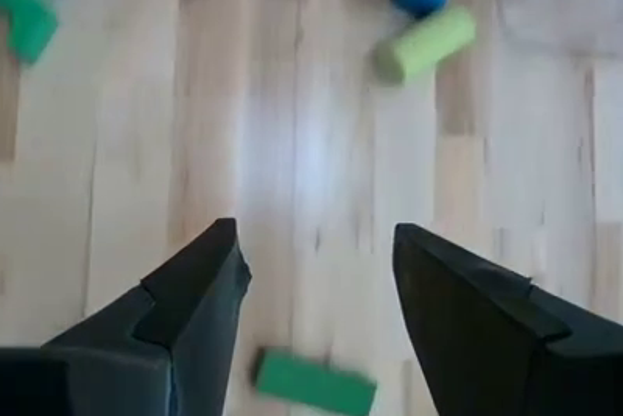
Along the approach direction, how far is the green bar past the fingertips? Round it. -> Something like 5 inches.
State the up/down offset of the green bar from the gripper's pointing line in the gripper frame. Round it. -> 7 inches down relative to the gripper axis.
